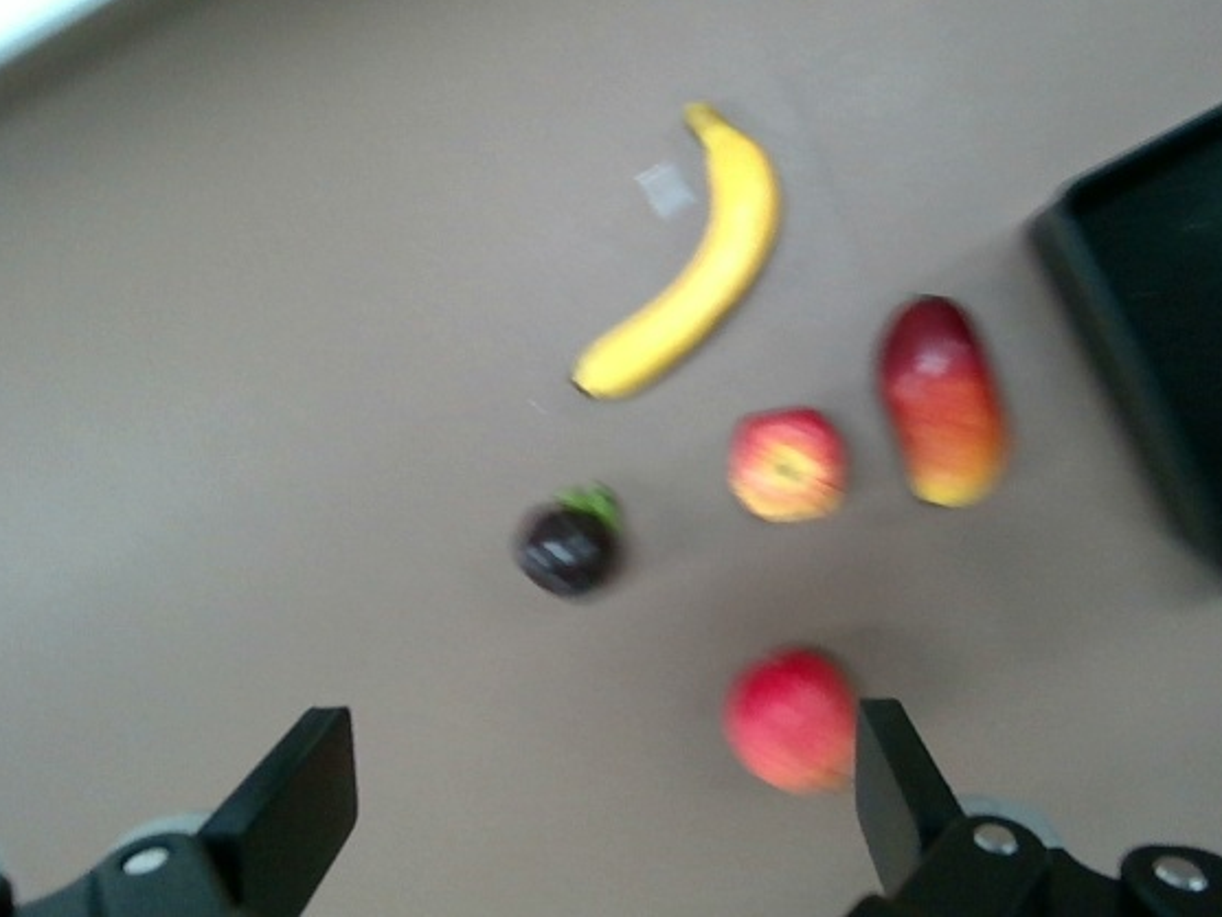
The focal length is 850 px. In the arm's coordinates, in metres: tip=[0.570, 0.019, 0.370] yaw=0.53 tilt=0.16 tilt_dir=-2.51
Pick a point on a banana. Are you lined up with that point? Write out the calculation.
Banana: at (650, 341)
Spot straight below the gripper: (737, 448)
Offset right in the image: about -0.054 m
Offset up in the image: about 0.060 m
Image right, in the arm's axes = (cos(yaw), sin(yaw)) = (cos(0.53), sin(0.53)) = (0.863, 0.506)
Image up, in the arm's axes = (-sin(yaw), cos(yaw)) = (-0.506, 0.863)
Move = offset right * image right + offset up * image up = -0.054 * (0.863, 0.506) + 0.060 * (-0.506, 0.863) = (-0.077, 0.024) m
Goal = tip + move = (0.570, 0.019) + (-0.077, 0.024) = (0.493, 0.043) m
Length of the move = sqrt((-0.077)^2 + 0.024^2) = 0.081 m
Lined up (within 0.02 m)? 0.081 >= 0.02, so no
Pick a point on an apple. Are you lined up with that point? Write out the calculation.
Apple: at (786, 466)
Spot straight below the gripper: (737, 448)
Offset right in the image: about 0.028 m
Offset up in the image: about -0.009 m
Image right, in the arm's axes = (cos(yaw), sin(yaw)) = (cos(0.53), sin(0.53)) = (0.863, 0.506)
Image up, in the arm's axes = (-sin(yaw), cos(yaw)) = (-0.506, 0.863)
Move = offset right * image right + offset up * image up = 0.028 * (0.863, 0.506) + (-0.009) * (-0.506, 0.863) = (0.029, 0.006) m
Goal = tip + move = (0.570, 0.019) + (0.029, 0.006) = (0.599, 0.025) m
Length of the move = sqrt(0.029^2 + 0.006^2) = 0.030 m
Lined up (within 0.02 m)? 0.030 >= 0.02, so no
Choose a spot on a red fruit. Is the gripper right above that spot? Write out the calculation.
Red fruit: at (793, 707)
Spot straight below the gripper: (737, 448)
Offset right in the image: about 0.031 m
Offset up in the image: about -0.150 m
Image right, in the arm's axes = (cos(yaw), sin(yaw)) = (cos(0.53), sin(0.53)) = (0.863, 0.506)
Image up, in the arm's axes = (-sin(yaw), cos(yaw)) = (-0.506, 0.863)
Move = offset right * image right + offset up * image up = 0.031 * (0.863, 0.506) + (-0.150) * (-0.506, 0.863) = (0.103, -0.114) m
Goal = tip + move = (0.570, 0.019) + (0.103, -0.114) = (0.673, -0.095) m
Length of the move = sqrt(0.103^2 + (-0.114)^2) = 0.154 m
Lined up (within 0.02 m)? 0.154 >= 0.02, so no
